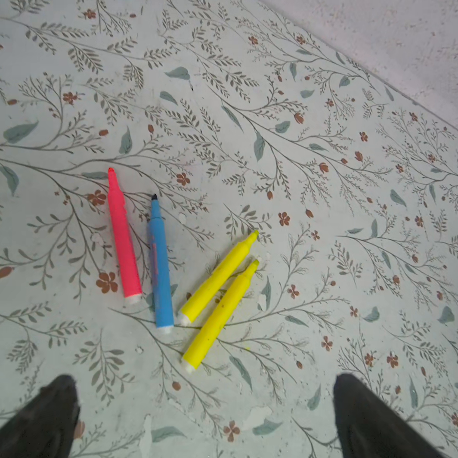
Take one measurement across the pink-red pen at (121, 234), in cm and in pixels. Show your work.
True size ≈ 12.0 cm
Edge pixels: (109, 168), (134, 302)
Size in pixels = √((134 - 109)² + (302 - 168)²) = 136 px
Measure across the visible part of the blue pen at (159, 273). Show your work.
True size ≈ 12.1 cm
Edge pixels: (153, 195), (165, 332)
Size in pixels = √((165 - 153)² + (332 - 195)²) = 138 px
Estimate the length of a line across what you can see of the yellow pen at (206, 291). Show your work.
True size ≈ 12.2 cm
Edge pixels: (179, 323), (258, 232)
Size in pixels = √((258 - 179)² + (323 - 232)²) = 121 px
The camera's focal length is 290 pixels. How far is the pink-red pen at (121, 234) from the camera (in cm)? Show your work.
Distance = focal length × true size / size in pixels = 290 × 12.0 / 136 = 25.6 cm
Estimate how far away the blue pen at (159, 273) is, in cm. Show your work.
Distance = focal length × true size / size in pixels = 290 × 12.1 / 138 = 25.4 cm
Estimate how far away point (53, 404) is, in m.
0.078
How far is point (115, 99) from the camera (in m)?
0.315
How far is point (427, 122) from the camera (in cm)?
51.5
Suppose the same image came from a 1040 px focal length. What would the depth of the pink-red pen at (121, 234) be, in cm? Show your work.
Distance = focal length × true size / size in pixels = 1040 × 12.0 / 136 = 91.8 cm
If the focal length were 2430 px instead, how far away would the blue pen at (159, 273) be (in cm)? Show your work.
Distance = focal length × true size / size in pixels = 2430 × 12.1 / 138 = 213.1 cm
